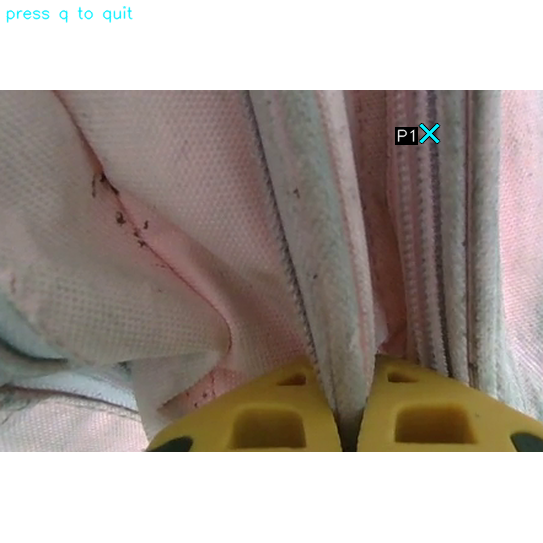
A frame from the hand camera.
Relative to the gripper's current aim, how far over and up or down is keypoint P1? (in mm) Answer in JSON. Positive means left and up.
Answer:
{"left_mm": -12, "up_mm": 50}
